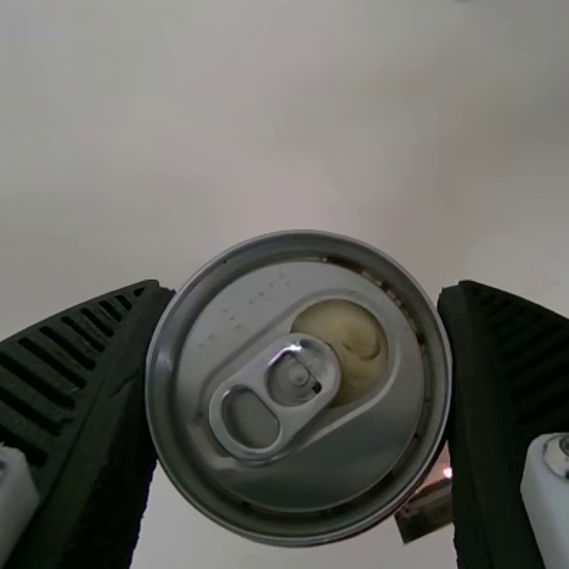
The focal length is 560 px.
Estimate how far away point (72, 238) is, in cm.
32.5
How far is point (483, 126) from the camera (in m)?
0.365
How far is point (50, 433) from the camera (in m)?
0.081
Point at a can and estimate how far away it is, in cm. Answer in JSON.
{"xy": [283, 479], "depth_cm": 9.7}
